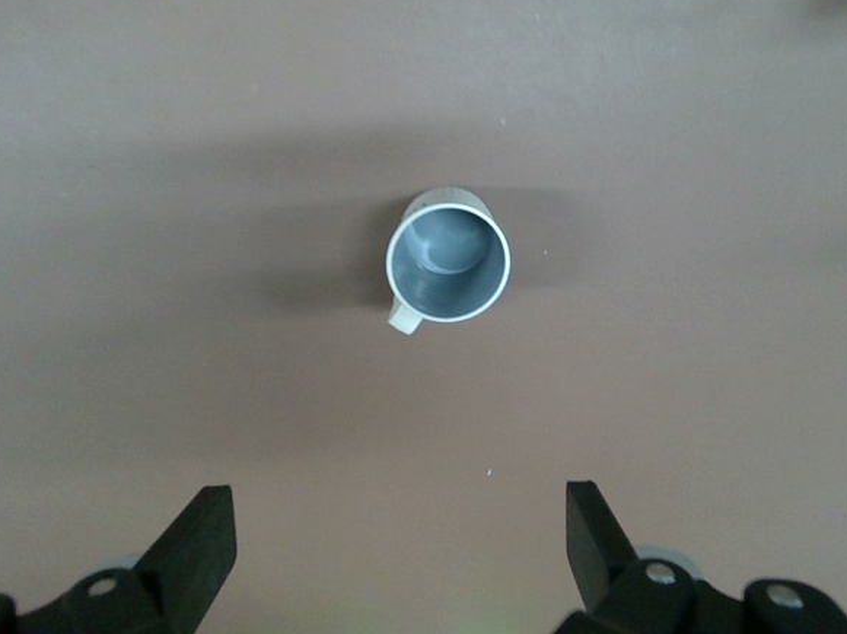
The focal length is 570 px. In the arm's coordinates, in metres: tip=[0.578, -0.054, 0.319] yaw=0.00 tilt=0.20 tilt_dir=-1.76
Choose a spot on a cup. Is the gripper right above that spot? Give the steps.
Cup: at (446, 263)
Spot straight below the gripper: (436, 240)
Offset right in the picture ≈ 0.009 m
Offset up in the picture ≈ -0.020 m
Picture right, in the arm's axes = (cos(yaw), sin(yaw)) = (cos(0.00), sin(0.00)) = (1.000, 0.000)
Picture up, in the arm's axes = (-sin(yaw), cos(yaw)) = (0.000, 1.000)
Move = offset right * picture right + offset up * picture up = 0.009 * (1.000, 0.000) + (-0.020) * (0.000, 1.000) = (0.009, -0.020) m
New position = tip + move = (0.578, -0.054) + (0.009, -0.020) = (0.587, -0.074) m
Length of the move = sqrt(0.009^2 + (-0.020)^2) = 0.022 m
Lined up (within 0.02 m)? 0.022 >= 0.02, so no
